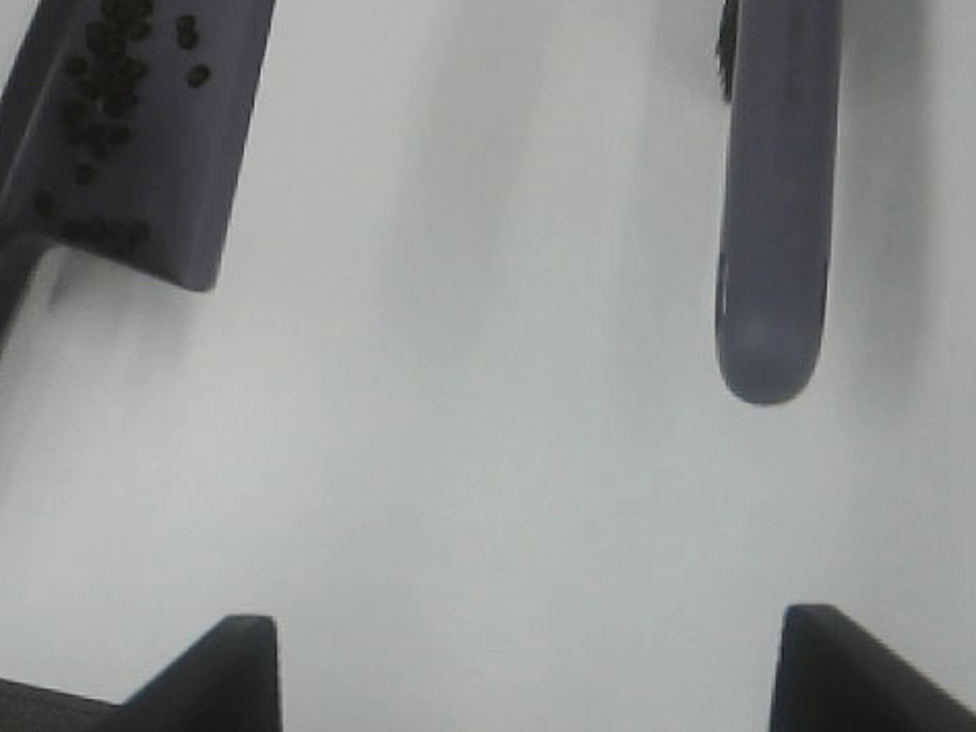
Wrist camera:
1. How far must the jaws travel forward to reach the level of the dustpan?
Something like 383 mm.
2. Give the two-axis move, ignoring depth, that centers the gripper on the brush handle.
About 70 mm right and 23 mm up.
3. left or right to line up w/ the dustpan?
Should be left.
4. The dustpan: how far above or below the gripper axis, as the wrist camera sees it?
Moving 28 mm up aligns it.
5. how far forward along the gripper's axis is the brush handle relative to the finger tips
Roughly 163 mm.
